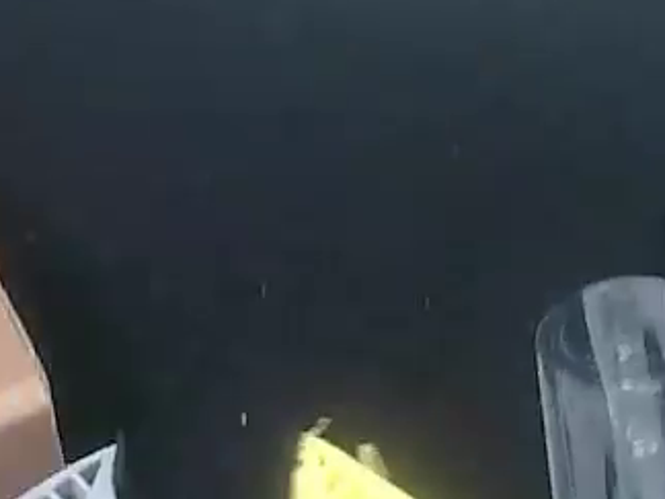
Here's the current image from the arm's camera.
1. The spot at (606, 243) to the spot at (228, 263), how far?
Options: 13.5 cm | 8.2 cm | 37.1 cm | 22.4 cm
13.5 cm
2. Estimate the true distance between the spot at (169, 212) and the spot at (403, 146).
Options: 10.4 cm | 20.1 cm | 5.4 cm
10.4 cm
3. Which object has the greater depth, the spot at (606, 243) or the spot at (403, 146)?
Options: the spot at (606, 243) | the spot at (403, 146)
the spot at (403, 146)
4. Could you estimate how far the spot at (216, 185) is from the camera?
Options: 63.5 cm | 38.1 cm
38.1 cm
